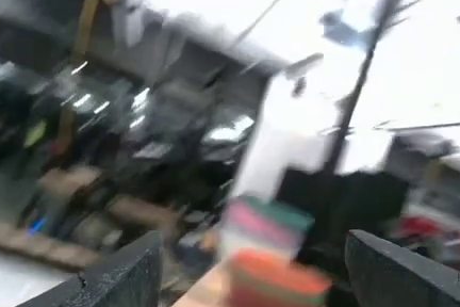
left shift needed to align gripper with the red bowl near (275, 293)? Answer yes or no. no
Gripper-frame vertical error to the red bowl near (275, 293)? down: 7.2 in
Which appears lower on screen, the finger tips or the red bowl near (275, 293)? the red bowl near (275, 293)
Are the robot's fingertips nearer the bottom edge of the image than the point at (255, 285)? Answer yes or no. no
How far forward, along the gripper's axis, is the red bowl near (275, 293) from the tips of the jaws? 8.6 in
